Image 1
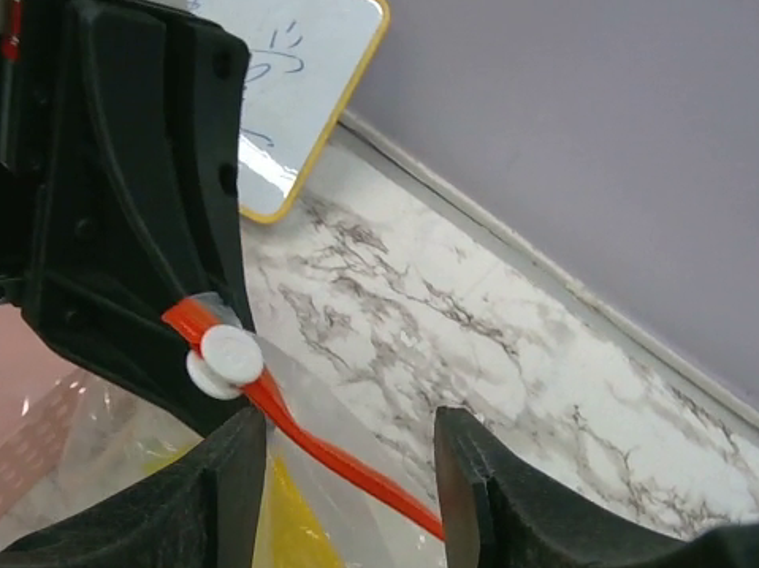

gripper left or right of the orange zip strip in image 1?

Right.

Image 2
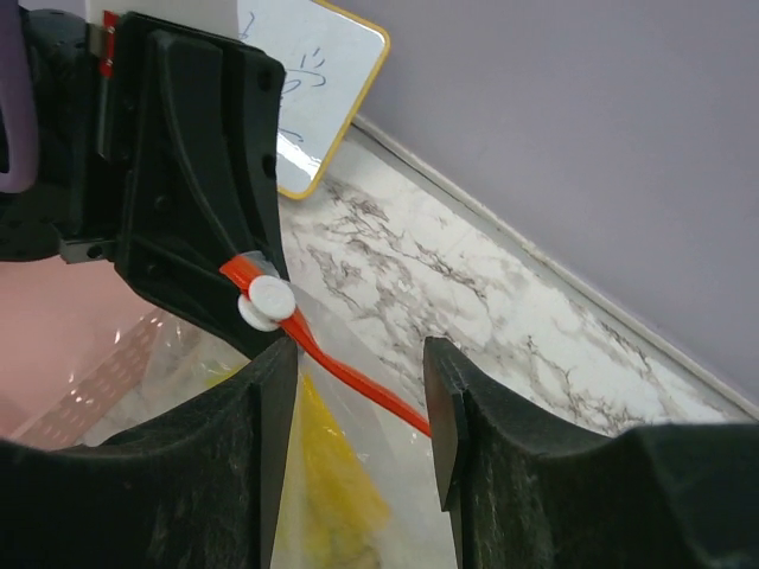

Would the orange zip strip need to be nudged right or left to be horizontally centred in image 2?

Right.

